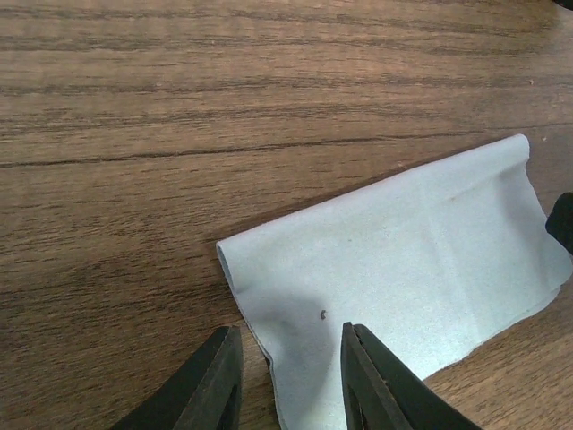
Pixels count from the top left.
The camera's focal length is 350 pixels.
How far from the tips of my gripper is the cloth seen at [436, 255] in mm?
64 mm
